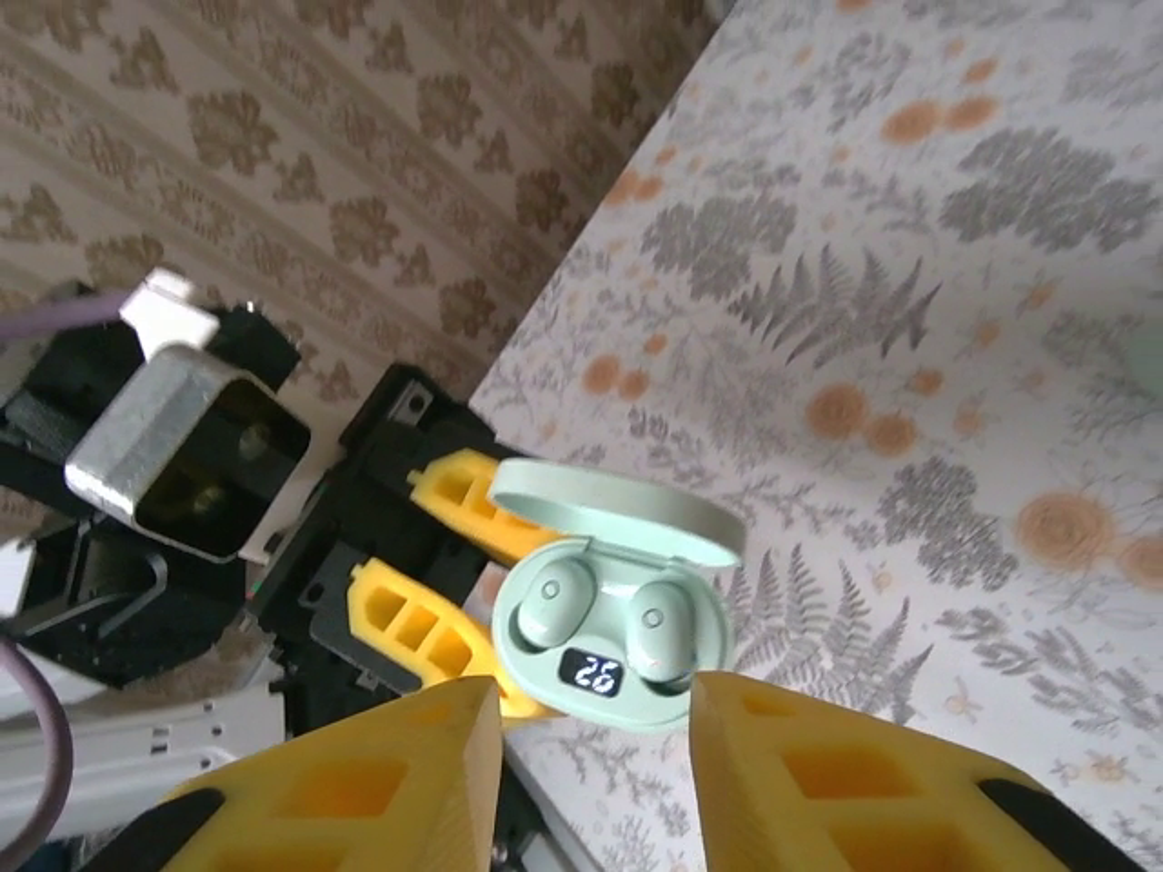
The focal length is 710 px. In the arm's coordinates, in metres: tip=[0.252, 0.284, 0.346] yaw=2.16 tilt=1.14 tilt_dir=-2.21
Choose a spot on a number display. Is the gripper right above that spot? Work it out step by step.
Number display: pixel (595, 673)
Where the gripper would land: (1030, 835)
Offset right in the picture ≈ -0.039 m
Offset up in the picture ≈ 0.023 m
Picture right, in the arm's axes = (cos(yaw), sin(yaw)) = (cos(2.16), sin(2.16)) = (-0.556, 0.831)
Picture up, in the arm's axes = (-sin(yaw), cos(yaw)) = (-0.831, -0.556)
Move = offset right · picture right + offset up · picture up = -0.039 · (-0.556, 0.831) + 0.023 · (-0.831, -0.556) = (0.003, -0.045) m
New position = tip + move = (0.252, 0.284) + (0.003, -0.045) = (0.255, 0.239) m
Distance to move = √(0.003² + (-0.045)²) = 0.045 m
Lined up (within 0.02 m)? 0.045 ≥ 0.02, so no
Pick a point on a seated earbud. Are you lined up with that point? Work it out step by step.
Seated earbud: pixel (660, 634)
Where the gripper would land: (1030, 835)
Offset right in the picture ≈ -0.021 m
Offset up in the picture ≈ 0.027 m
Picture right, in the arm's axes = (cos(yaw), sin(yaw)) = (cos(2.16), sin(2.16)) = (-0.556, 0.831)
Picture up, in the arm's axes = (-sin(yaw), cos(yaw)) = (-0.831, -0.556)
Move = offset right · picture right + offset up · picture up = -0.021 · (-0.556, 0.831) + 0.027 · (-0.831, -0.556) = (-0.011, -0.032) m
New position = tip + move = (0.252, 0.284) + (-0.011, -0.032) = (0.241, 0.252) m
Distance to move = √((-0.011)² + (-0.032)²) = 0.034 m
Lined up (within 0.02 m)? 0.034 ≥ 0.02, so no
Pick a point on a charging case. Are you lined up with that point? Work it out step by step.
Charging case: pixel (627, 545)
Where the gripper would land: (1030, 835)
Offset right in the picture ≈ -0.028 m
Offset up in the picture ≈ 0.051 m
Picture right, in the arm's axes = (cos(yaw), sin(yaw)) = (cos(2.16), sin(2.16)) = (-0.556, 0.831)
Picture up, in the arm's axes = (-sin(yaw), cos(yaw)) = (-0.831, -0.556)
Move = offset right · picture right + offset up · picture up = -0.028 · (-0.556, 0.831) + 0.051 · (-0.831, -0.556) = (-0.027, -0.052) m
New position = tip + move = (0.252, 0.284) + (-0.027, -0.052) = (0.225, 0.232) m
Distance to move = √((-0.027)² + (-0.052)²) = 0.059 m
Lined up (within 0.02 m)? 0.059 ≥ 0.02, so no
